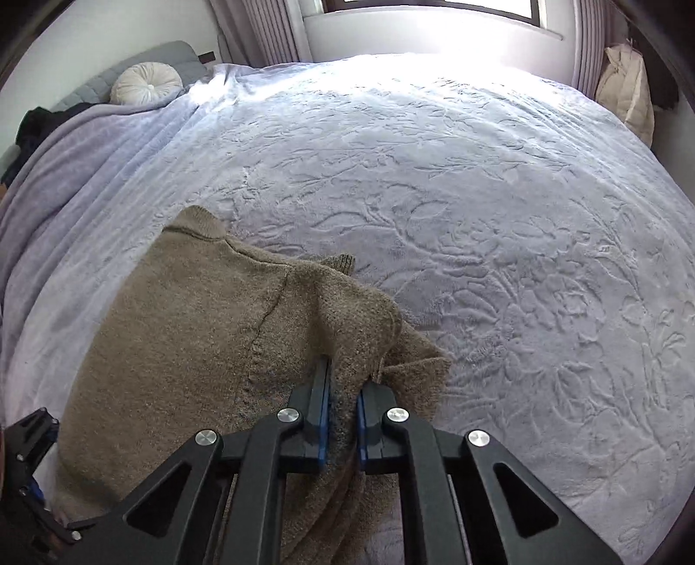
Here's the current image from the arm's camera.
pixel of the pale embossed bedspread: <500, 226>
